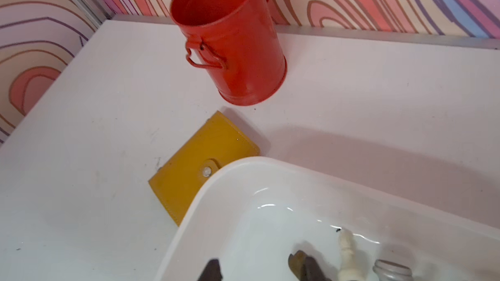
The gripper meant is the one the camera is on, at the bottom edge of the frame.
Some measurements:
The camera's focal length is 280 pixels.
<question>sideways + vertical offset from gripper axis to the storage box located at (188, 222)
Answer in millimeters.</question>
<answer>Move the gripper 60 millimeters left and 83 millimeters down.</answer>
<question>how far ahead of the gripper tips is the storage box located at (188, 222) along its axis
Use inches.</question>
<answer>3.9 inches or so.</answer>
